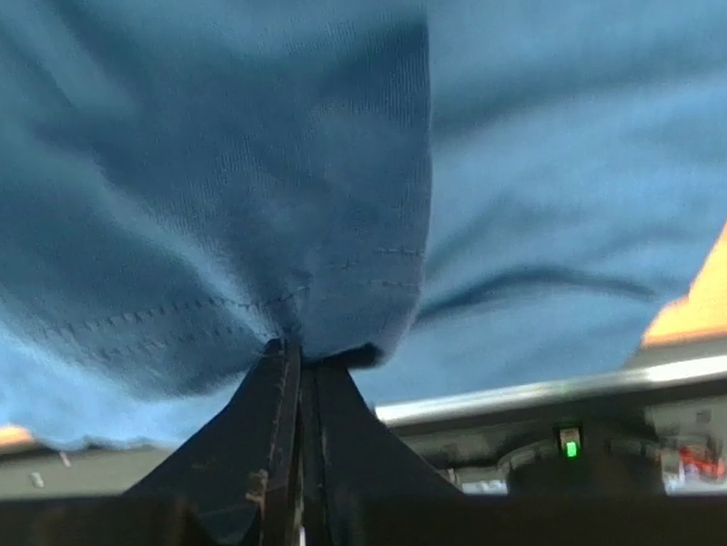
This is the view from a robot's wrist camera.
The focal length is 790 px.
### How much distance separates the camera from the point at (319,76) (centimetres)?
16.3 cm

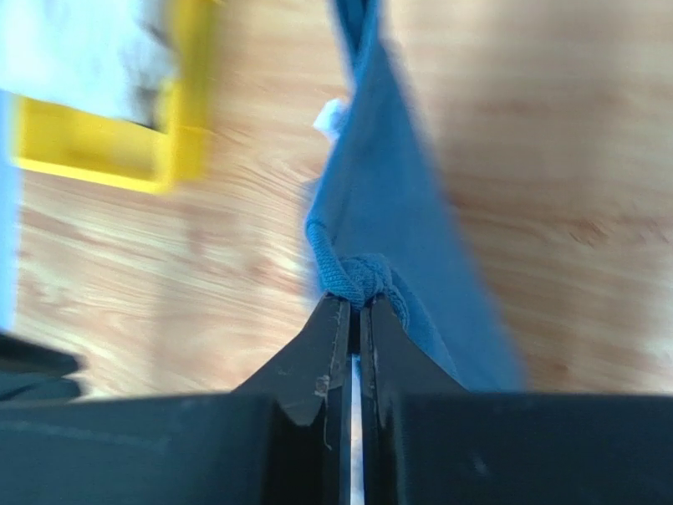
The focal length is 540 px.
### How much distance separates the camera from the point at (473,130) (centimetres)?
41.1 cm

